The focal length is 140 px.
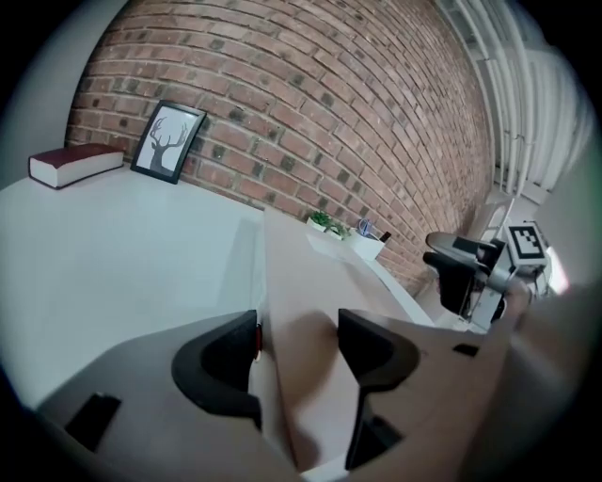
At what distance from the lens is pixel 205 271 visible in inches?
6.46

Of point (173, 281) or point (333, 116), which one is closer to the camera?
point (173, 281)

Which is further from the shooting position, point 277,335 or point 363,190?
point 363,190

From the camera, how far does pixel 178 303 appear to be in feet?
0.37

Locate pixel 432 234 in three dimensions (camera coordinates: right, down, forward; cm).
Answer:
(20.2, -0.9, 17.2)

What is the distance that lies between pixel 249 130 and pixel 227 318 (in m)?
0.44

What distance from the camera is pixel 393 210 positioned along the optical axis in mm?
627

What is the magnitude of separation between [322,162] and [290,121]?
6.22 inches

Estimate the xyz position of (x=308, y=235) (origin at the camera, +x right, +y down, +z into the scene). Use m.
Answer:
(0.011, -0.007, 0.206)

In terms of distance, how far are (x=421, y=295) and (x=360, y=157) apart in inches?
77.52

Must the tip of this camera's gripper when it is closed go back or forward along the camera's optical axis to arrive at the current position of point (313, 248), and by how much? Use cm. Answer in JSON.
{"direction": "forward", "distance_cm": 6.5}

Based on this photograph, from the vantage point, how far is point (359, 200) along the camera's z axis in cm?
54.3

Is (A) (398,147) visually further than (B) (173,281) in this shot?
Yes

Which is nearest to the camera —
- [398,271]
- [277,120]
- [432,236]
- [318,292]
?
[318,292]

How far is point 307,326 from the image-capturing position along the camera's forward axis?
3.57 inches

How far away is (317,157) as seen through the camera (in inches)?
16.24

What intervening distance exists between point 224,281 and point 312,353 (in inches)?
5.70

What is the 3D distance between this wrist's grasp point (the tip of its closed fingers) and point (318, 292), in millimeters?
14

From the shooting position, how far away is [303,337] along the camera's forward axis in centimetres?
8.2

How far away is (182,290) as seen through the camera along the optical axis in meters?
0.13

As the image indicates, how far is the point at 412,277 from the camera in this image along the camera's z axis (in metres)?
1.18

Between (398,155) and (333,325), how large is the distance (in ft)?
2.24

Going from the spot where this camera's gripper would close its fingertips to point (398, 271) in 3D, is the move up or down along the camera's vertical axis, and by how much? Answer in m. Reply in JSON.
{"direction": "down", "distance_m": 0.193}

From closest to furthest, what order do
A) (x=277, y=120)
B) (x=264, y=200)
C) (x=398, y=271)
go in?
(x=277, y=120), (x=264, y=200), (x=398, y=271)

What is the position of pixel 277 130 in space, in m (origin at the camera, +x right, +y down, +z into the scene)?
(-0.064, -0.312, 0.341)

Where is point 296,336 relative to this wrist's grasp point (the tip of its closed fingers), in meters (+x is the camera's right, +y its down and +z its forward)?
(-0.010, 0.008, -0.029)

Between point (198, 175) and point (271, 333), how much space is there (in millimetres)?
456
